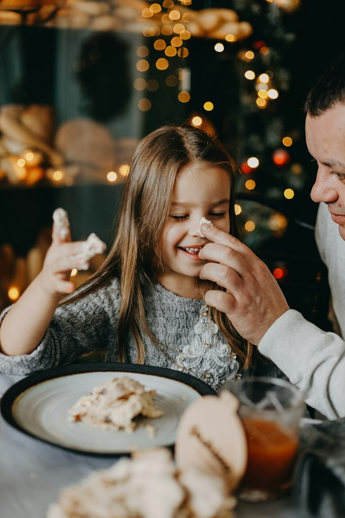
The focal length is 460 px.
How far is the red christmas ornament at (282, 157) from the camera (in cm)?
323.0
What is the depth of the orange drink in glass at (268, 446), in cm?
59.8
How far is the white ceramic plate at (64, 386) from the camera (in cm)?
76.3
